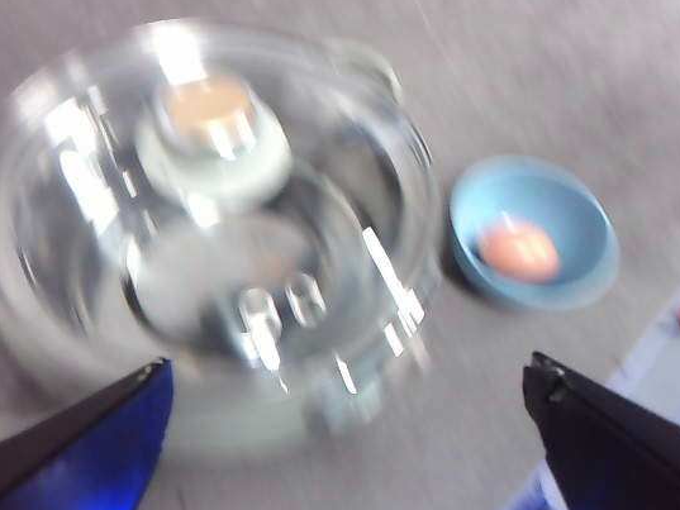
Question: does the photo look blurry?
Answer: yes, quite blurry

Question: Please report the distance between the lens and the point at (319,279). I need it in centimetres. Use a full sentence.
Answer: The point at (319,279) has a depth from the camera of 40.8 cm.

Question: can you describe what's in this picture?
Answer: it's a blurry view of a big pot with a clear lid sitting on a greyish surface. next to it is a small blue bowl with a rounded orange-pink thing inside. dark gripper fingers poke in from the bottom corners.

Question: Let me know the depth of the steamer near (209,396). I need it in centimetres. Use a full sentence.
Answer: Measured from the camera, the steamer near (209,396) is 26.2 cm away.

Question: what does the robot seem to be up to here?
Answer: it looks like it's working around the cookware and the little dish, maybe to move the food item or the cover.

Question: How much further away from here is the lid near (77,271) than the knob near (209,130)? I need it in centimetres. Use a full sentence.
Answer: Taking the knob near (209,130) as the reference, the lid near (77,271) is farther away by 8.4 cm.

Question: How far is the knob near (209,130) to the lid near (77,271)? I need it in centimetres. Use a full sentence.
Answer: The segment joining the knob near (209,130) and the lid near (77,271) has a length of 14.3 cm.

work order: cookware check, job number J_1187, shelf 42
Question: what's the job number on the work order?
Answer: the job number is J_1187.

